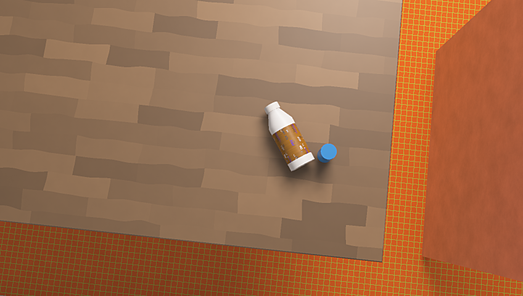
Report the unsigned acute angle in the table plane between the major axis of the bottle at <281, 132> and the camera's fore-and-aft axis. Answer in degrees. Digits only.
29
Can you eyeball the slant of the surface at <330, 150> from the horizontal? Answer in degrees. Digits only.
0
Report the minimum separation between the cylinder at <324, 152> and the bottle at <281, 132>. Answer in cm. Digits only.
1
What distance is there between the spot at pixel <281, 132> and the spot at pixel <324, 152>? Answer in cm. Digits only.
9
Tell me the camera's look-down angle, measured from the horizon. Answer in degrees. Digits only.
83
